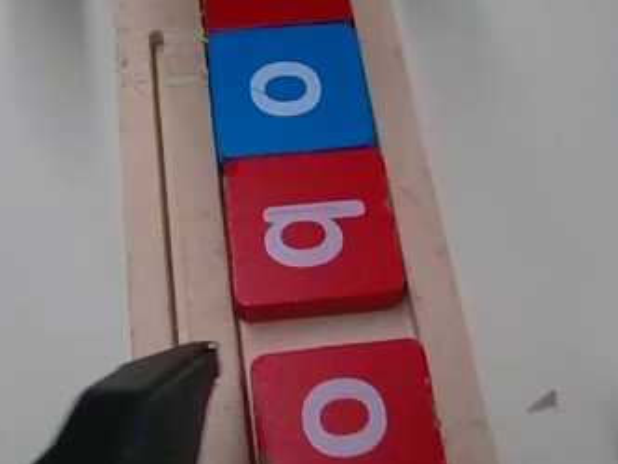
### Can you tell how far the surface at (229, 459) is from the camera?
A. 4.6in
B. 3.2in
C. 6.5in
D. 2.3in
A

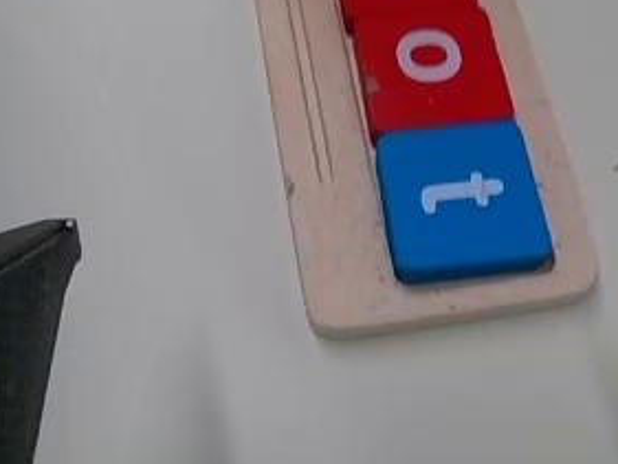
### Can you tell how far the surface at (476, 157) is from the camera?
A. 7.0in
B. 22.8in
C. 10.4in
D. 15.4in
A

